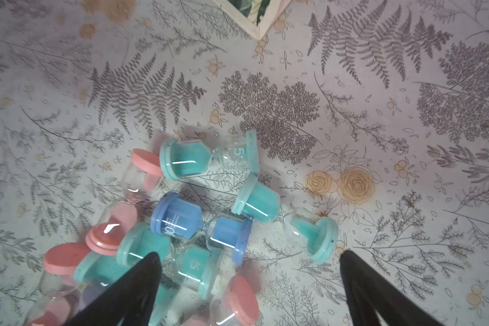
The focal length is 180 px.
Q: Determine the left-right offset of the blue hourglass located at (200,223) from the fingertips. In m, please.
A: Left 0.054 m.
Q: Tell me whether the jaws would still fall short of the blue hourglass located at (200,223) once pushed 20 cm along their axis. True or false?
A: False.
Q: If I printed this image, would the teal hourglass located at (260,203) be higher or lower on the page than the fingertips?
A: Higher.
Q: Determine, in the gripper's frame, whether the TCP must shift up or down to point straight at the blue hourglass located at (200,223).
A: Down.
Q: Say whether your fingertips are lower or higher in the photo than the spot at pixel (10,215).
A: Lower.
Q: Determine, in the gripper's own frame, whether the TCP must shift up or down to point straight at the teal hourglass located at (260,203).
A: Down.
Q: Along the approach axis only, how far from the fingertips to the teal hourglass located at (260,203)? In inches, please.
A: Roughly 3.2 in.
